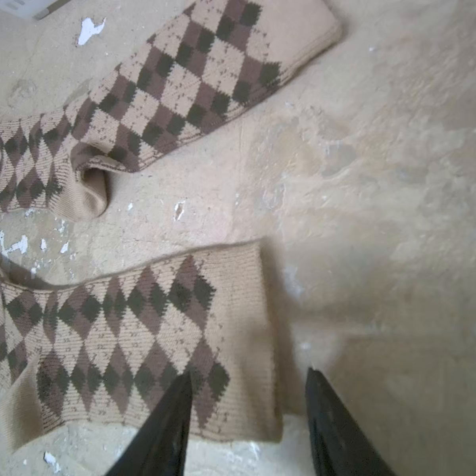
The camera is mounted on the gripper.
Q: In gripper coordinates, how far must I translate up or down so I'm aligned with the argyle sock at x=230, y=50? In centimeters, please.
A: up by 10.7 cm
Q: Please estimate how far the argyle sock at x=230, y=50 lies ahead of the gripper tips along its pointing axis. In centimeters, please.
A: 10.5 cm
